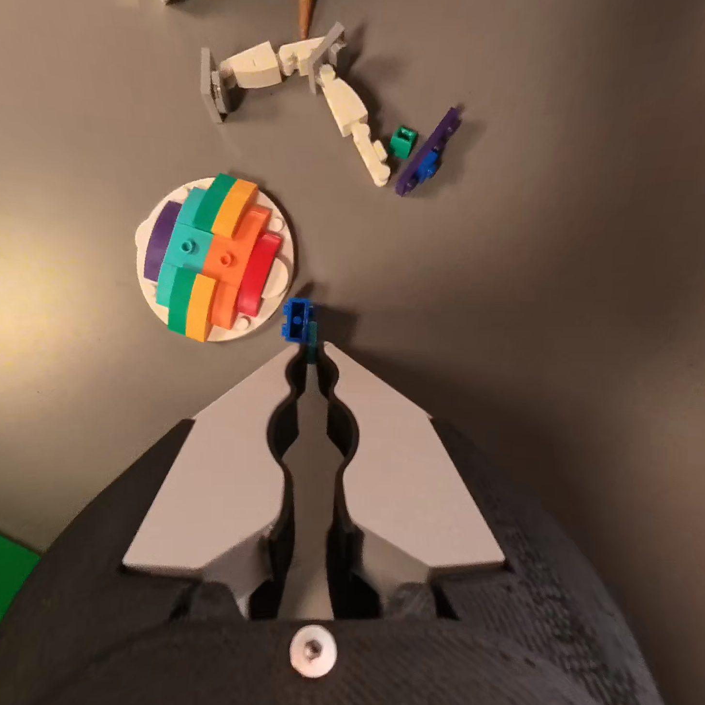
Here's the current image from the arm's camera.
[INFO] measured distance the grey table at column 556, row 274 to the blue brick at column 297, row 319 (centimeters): 9.8
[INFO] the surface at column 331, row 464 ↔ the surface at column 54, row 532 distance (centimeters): 12.4
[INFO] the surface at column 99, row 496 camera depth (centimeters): 6.9
